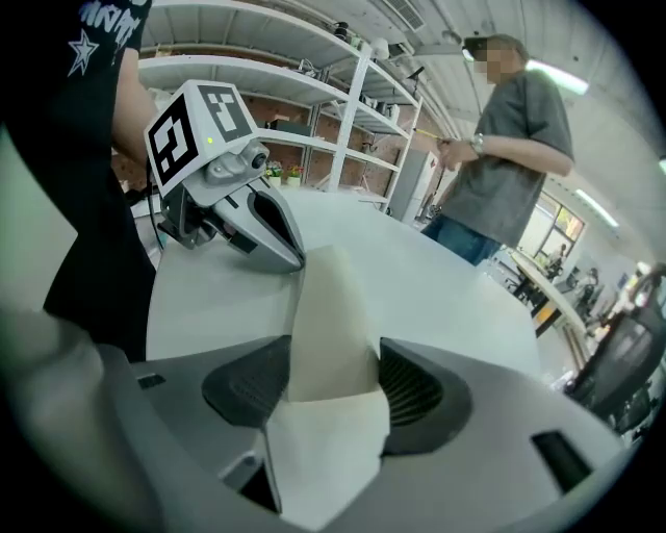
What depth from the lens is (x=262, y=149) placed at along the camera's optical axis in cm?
12.4

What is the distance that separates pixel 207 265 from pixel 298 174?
1446mm

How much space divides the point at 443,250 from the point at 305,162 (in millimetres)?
1788

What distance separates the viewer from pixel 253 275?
0.567ft

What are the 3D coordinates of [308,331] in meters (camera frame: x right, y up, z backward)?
(-0.023, -0.058, -0.126)

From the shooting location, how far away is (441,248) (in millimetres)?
408

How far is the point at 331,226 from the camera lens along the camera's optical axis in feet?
1.137

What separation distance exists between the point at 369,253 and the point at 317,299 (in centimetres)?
17.0

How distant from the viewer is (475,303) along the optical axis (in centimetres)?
22.3

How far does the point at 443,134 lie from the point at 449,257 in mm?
5073

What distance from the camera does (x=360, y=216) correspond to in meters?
0.464

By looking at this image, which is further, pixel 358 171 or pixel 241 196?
pixel 358 171

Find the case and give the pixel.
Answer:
(331,303)

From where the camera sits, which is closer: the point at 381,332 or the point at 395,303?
the point at 381,332

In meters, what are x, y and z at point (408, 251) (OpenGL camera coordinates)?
(0.164, 0.027, -0.331)

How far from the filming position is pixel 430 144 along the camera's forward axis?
2951 millimetres

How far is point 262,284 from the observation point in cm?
16.6

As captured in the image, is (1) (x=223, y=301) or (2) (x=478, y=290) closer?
(1) (x=223, y=301)
